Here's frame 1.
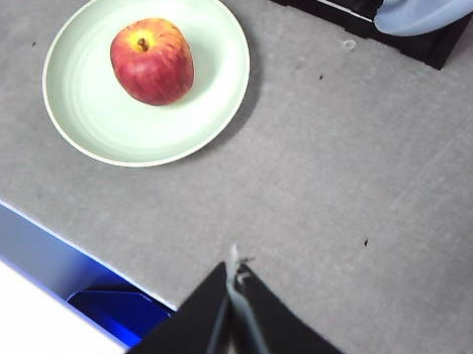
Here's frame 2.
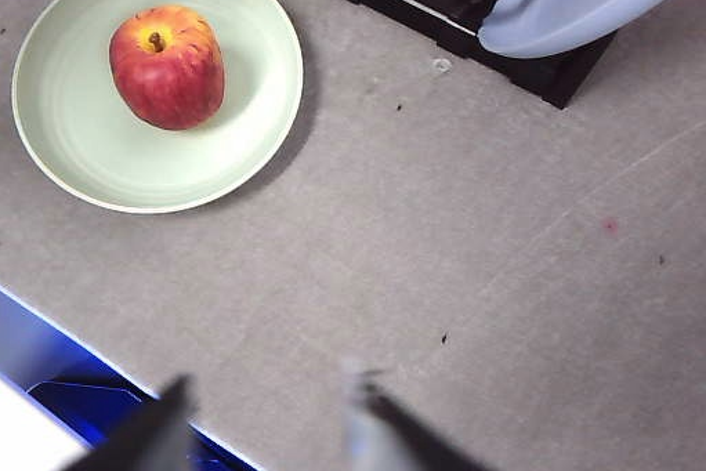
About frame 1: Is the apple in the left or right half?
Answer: Left
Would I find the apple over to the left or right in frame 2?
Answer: Left
